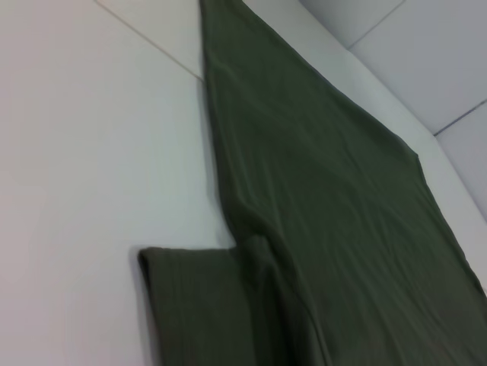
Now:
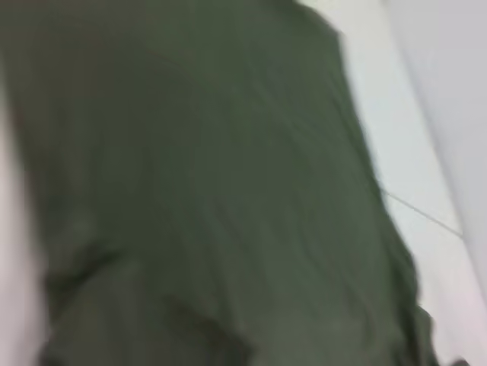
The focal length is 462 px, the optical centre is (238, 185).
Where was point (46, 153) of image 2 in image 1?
[261, 197]
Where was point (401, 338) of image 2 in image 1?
out of view
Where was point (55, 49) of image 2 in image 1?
[249, 135]
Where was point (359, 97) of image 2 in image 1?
[440, 206]
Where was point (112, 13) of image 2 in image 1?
[273, 118]
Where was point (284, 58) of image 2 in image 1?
[379, 165]
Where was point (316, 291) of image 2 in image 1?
[457, 353]
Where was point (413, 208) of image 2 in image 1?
out of view
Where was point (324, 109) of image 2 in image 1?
[418, 209]
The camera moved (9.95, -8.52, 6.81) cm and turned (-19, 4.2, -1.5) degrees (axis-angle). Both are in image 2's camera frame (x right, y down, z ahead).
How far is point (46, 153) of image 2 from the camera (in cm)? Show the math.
Same point in image 1: (261, 197)
Lens distortion: small
With the camera's turn undone = (261, 197) rotated by (19, -4.2, 1.5) degrees = (229, 39)
Disparity in x = 229 - 46 = 183 px
Pixels from centre = 229 - 238 = -9 px
Depth = (focal length * move right - pixels from centre * move ahead) / disparity = (462 * 9.95 - (-9) * 6.81) / 183 = (4596.9 - (-61.29)) / 183 = 4658.19 / 183 = 25.5 cm
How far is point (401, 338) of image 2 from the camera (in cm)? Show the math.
Same point in image 1: out of view, so can't triangulate
Depth by eye ≈ 48.8 cm
